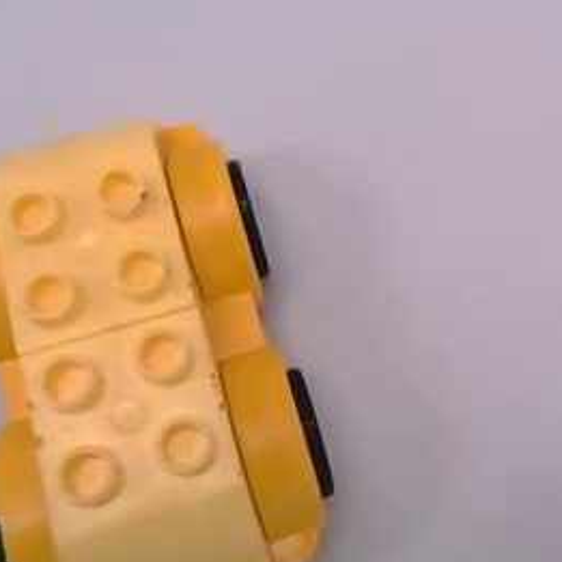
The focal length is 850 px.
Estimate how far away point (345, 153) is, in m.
0.208
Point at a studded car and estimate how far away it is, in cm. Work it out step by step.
Pixel: (132, 362)
Edge pixels: (4, 410), (266, 330)
Size in pixels = √((266 − 4)² + (410 − 330)²) = 274 px
Physical size ≈ 5.1 cm
Distance from the camera = focal length × physical size ÷ size in pixels = 850 × 5.1 ÷ 274 = 15.8 cm
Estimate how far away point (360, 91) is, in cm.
21.4
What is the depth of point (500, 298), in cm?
19.8
